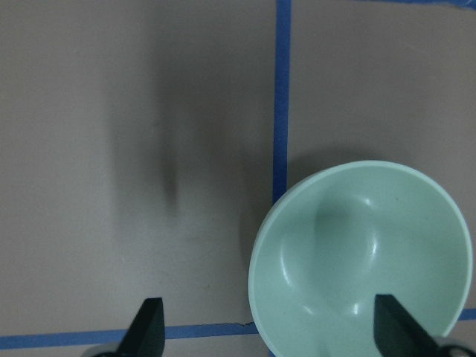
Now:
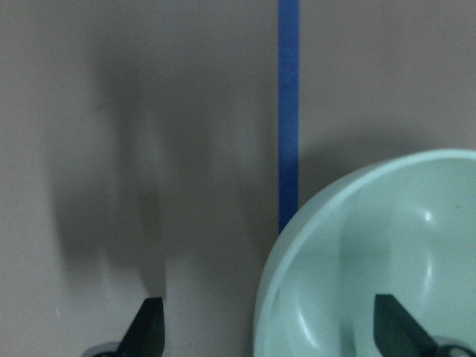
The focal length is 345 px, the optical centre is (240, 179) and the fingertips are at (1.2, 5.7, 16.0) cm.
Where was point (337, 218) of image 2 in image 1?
[309, 198]
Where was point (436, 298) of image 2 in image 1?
[380, 263]
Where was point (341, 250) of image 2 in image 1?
[313, 222]
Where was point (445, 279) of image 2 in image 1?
[387, 250]
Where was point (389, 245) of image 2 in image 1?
[347, 222]
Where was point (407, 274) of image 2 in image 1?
[360, 244]
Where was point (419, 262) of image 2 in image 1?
[368, 236]
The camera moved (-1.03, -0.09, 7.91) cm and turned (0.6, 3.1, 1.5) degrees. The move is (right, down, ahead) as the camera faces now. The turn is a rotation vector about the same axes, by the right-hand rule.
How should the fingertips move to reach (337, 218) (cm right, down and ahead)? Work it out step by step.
Match in image 1: (309, 198)
Lens distortion: small
Corrected for the turn = (309, 198) rotated by (-0.6, -3.1, -1.5) degrees = (290, 200)
Parallax in x = 290 - 337 = -47 px
Pixels from centre = 290 - 240 = 50 px
Depth = (focal length * move right - pixels from centre * move ahead) / parallax = (345 * (-1.03) - 50 * 7.91) / (-47) = (-355.35 - 395.5) / (-47) = -750.85 / (-47) = 16.0 cm
Right of the camera = (x - centre x) * depth / focal length = (337 - 240) * 16.0 / 345 = 4.5 cm
Down from the camera = (y - centre y) * depth / focal length = (218 - 179) * 16.0 / 345 = 1.8 cm
From the fingertips = (right, down, depth) - fingertips = (4.5, 1.8, 16.0) - (1.2, 5.7, 16.0) = (3.3, -3.9, 0.0) cm
Is that point where the fingertips would close? no
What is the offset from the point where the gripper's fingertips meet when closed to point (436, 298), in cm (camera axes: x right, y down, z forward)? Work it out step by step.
Match in image 1: (380, 263)
Lens distortion: small
Corrected for the turn = (380, 263) rotated by (-0.6, -3.1, -1.5) degrees = (361, 262)
Parallax in x = 361 - 436 = -75 px
Pixels from centre = 361 - 240 = 121 px
Depth = (focal length * move right - pixels from centre * move ahead) / parallax = (345 * (-1.03) - 121 * 7.91) / (-75) = (-355.35 - 957.11) / (-75) = -1312.46 / (-75) = 17.5 cm
Right of the camera = (x - centre x) * depth / focal length = (436 - 240) * 17.5 / 345 = 9.9 cm
Down from the camera = (y - centre y) * depth / focal length = (298 - 179) * 17.5 / 345 = 6.0 cm
From the fingertips = (right, down, depth) - fingertips = (9.9, 6.0, 17.5) - (1.2, 5.7, 16.0) = (8.7, 0.3, 1.5) cm
Is that point where the fingertips would close? no
